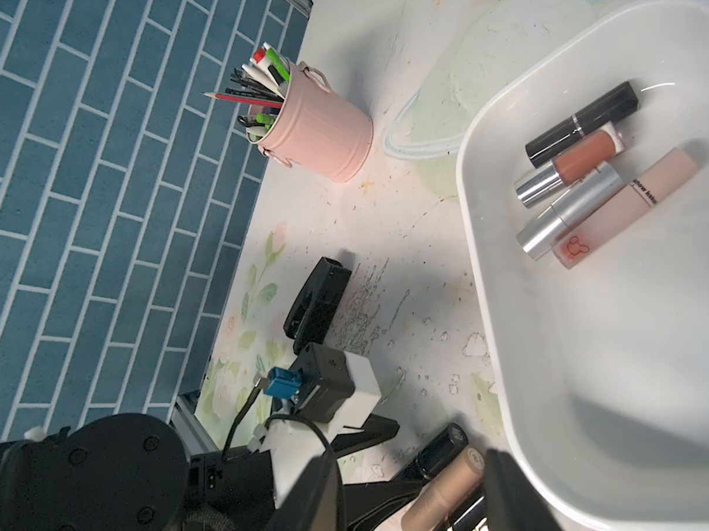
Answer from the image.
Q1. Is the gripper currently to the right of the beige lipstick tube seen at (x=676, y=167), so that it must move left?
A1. No.

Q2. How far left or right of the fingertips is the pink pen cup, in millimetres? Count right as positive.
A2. -90

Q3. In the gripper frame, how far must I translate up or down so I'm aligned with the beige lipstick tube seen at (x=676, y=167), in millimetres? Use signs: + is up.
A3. +19

